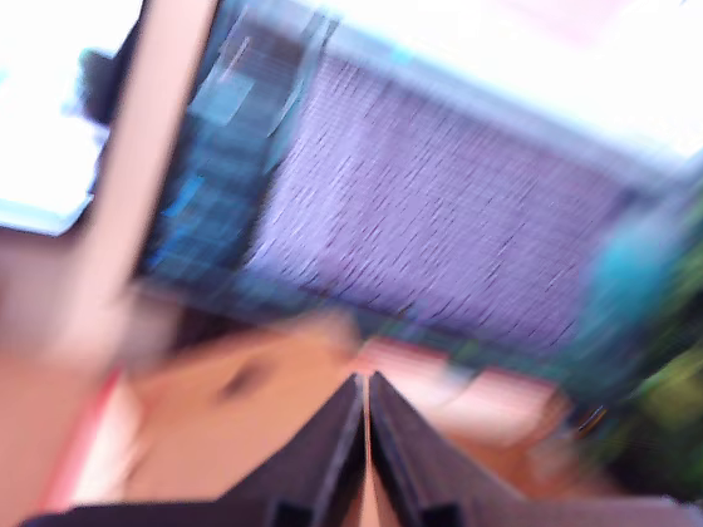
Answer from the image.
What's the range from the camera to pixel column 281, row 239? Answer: It's 0.53 m away.
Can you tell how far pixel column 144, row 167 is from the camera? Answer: Somewhere near 0.56 m.
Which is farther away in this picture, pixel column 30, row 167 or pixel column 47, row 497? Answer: That's pixel column 30, row 167.
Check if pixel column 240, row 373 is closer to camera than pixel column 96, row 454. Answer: nope
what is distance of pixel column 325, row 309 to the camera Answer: Pixel column 325, row 309 sits about 0.55 m away.
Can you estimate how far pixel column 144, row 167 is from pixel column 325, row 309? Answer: I get 0.22 m.
